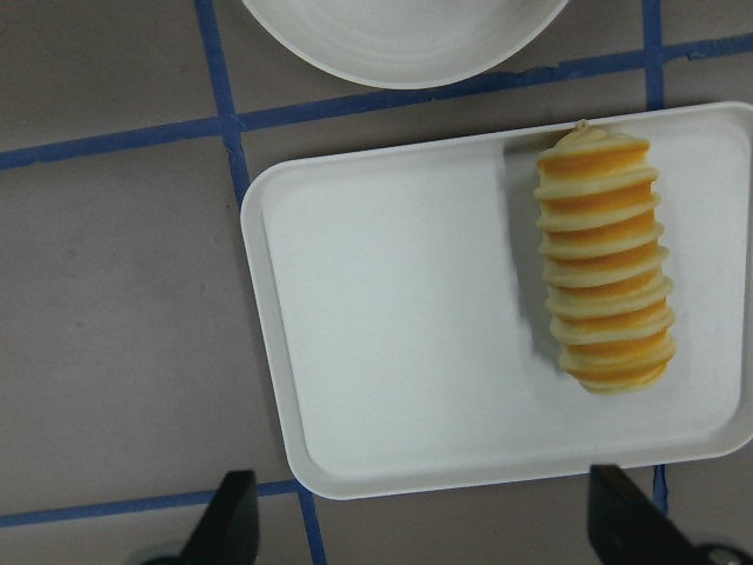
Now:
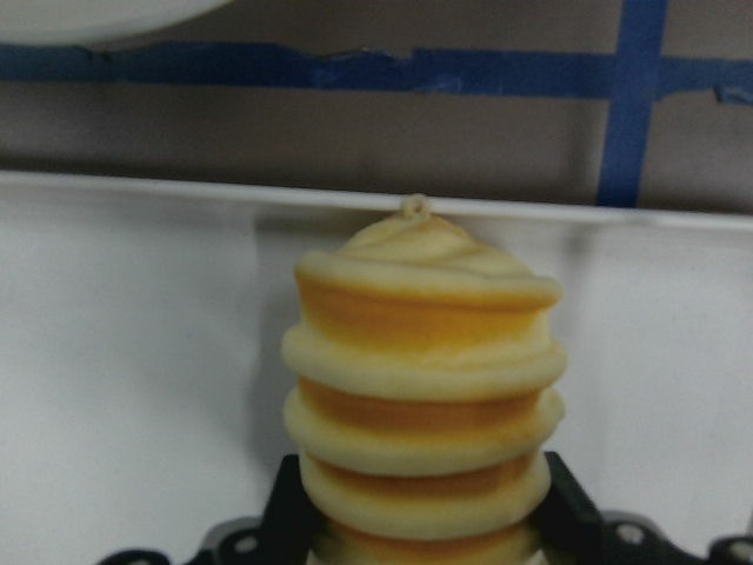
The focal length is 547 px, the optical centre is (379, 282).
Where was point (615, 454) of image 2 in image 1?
[677, 229]
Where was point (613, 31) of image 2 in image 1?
[641, 39]
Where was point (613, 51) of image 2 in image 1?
[642, 47]
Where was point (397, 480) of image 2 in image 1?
[598, 230]
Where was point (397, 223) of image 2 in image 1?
[576, 132]
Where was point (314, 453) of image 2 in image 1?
[559, 230]
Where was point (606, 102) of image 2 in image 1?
[643, 69]
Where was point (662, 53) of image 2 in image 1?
[663, 44]
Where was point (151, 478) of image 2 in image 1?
[454, 294]
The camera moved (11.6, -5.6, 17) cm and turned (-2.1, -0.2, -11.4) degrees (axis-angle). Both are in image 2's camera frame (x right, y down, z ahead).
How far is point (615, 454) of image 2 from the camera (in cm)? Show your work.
In image 1: (677, 229)
Lens distortion: small
With the camera's turn undone = (677, 229) rotated by (2.1, 0.2, 11.4) degrees = (687, 269)
Disparity in y = 269 - 454 = -185 px
Pixels from centre = 269 - 282 = -13 px
Depth = (focal length · move down - pixels from centre · move ahead) / disparity = (547 · (-5.6) - (-13) · 17) / (-185) = (-3063.2 - (-221)) / (-185) = -2842.2 / (-185) = 15.4 cm
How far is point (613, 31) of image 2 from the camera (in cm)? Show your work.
In image 1: (641, 39)
Lens distortion: small
With the camera's turn undone = (641, 39) rotated by (2.1, 0.2, 11.4) degrees = (693, 72)
Disparity in x = 693 - 613 = 80 px
Pixels from centre = 693 - 379 = 314 px
Depth = (focal length · move right - pixels from centre · move ahead) / disparity = (547 · 11.6 - 314 · 17) / 80 = (6345.2 - 5338) / 80 = 1007.2 / 80 = 12.6 cm
